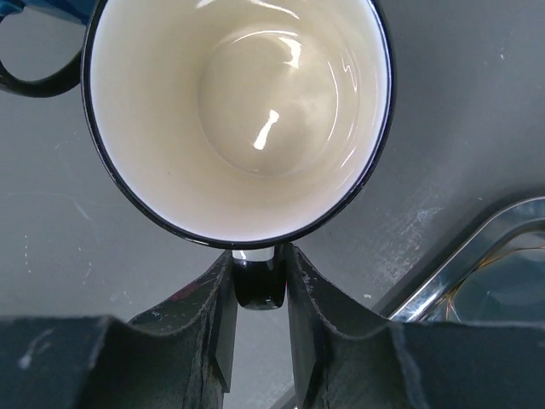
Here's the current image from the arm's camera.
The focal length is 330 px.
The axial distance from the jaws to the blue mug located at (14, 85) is 3.7 cm.
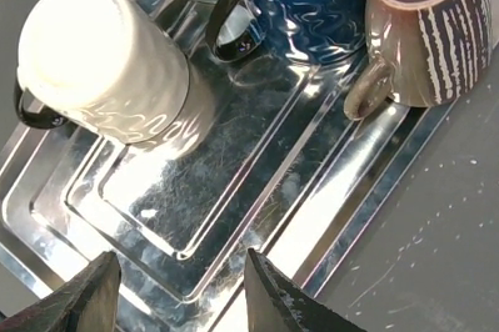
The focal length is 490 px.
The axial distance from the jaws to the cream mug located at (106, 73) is 15.5 cm.
